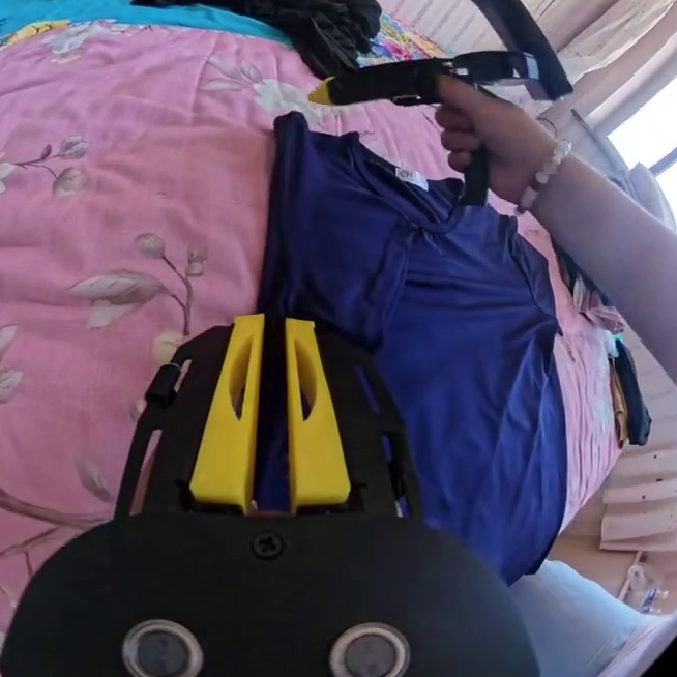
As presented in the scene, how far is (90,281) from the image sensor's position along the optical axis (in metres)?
0.14

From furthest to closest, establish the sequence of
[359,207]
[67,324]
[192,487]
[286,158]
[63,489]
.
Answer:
[359,207]
[286,158]
[67,324]
[63,489]
[192,487]

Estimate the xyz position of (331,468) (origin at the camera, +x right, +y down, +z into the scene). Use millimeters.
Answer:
(-1, 32, 69)

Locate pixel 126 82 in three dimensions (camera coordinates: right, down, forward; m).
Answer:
(-0.222, -0.289, 0.184)

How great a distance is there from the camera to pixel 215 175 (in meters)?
0.21

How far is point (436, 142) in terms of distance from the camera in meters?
0.45

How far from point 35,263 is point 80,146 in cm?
12.8

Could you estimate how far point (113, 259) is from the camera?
0.509 ft

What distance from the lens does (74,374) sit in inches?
5.01

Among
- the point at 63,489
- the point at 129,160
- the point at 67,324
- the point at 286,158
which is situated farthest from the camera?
the point at 286,158

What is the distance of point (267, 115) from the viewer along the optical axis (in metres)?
0.27

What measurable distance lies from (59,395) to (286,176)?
25.8 cm

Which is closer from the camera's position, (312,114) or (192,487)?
(192,487)

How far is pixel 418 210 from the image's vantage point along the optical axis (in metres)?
0.36

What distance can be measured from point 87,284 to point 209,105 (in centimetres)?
24.1

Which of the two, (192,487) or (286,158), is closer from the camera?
(192,487)

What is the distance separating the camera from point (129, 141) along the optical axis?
0.18 metres

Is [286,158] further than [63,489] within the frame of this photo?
Yes

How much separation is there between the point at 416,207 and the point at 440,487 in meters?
0.33

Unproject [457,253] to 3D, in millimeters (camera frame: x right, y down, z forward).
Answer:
(164, -112, 374)

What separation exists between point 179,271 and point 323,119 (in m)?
0.29

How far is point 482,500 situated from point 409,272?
0.27m

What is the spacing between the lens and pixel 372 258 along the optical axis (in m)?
0.28
